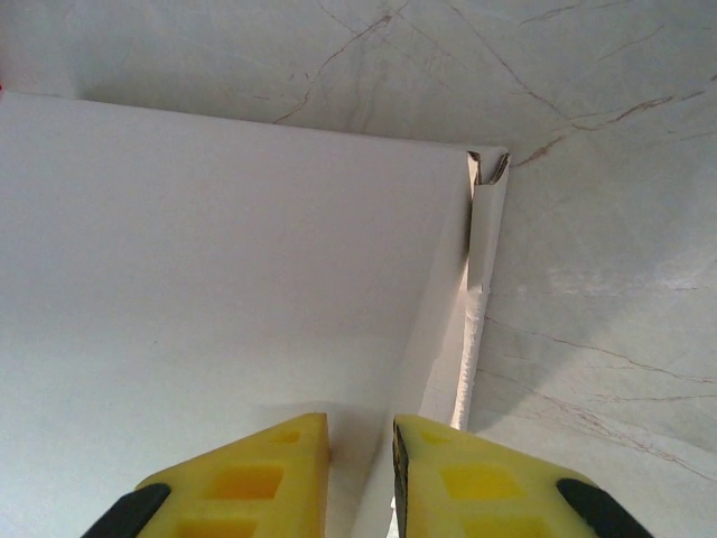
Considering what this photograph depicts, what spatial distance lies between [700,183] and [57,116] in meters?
0.204

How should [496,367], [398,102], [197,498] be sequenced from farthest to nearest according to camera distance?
[496,367], [398,102], [197,498]

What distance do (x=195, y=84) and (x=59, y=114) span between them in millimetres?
53

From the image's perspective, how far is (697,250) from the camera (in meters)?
0.106

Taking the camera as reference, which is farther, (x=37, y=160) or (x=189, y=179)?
(x=37, y=160)

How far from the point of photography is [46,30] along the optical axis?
0.189 meters

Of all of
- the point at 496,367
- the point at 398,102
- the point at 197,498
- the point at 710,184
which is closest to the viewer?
the point at 197,498

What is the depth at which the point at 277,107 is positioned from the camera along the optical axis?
0.148 m

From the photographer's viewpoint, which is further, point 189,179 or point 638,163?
point 189,179

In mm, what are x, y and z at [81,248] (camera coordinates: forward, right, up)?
(144, -89, 7)

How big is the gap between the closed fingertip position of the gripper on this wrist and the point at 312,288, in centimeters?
3.7

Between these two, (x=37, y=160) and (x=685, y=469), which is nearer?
(x=685, y=469)

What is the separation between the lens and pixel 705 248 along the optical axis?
105 millimetres

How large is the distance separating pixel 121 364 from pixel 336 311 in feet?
0.225

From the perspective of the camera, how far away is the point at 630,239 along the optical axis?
0.113 meters

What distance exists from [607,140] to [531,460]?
7.8 centimetres

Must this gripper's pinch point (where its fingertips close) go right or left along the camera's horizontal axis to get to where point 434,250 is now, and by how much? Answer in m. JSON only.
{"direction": "right", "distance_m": 0.017}

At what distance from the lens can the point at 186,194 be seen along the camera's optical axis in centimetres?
13.1

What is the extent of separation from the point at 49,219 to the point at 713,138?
0.193m

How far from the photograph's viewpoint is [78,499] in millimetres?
124

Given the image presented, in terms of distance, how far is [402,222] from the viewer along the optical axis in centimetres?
10.5

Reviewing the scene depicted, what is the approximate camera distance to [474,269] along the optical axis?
126mm

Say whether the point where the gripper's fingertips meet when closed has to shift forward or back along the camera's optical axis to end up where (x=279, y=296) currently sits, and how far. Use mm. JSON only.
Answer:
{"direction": "forward", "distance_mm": 20}

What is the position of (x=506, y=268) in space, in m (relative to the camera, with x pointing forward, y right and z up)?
(0.134, 0.047, 0.001)

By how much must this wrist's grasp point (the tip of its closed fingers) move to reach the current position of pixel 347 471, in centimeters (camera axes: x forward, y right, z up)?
(0.5, -0.3, -1.0)

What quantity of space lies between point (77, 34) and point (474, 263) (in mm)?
184

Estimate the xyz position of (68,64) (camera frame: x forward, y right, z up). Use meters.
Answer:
(0.192, -0.125, 0.091)
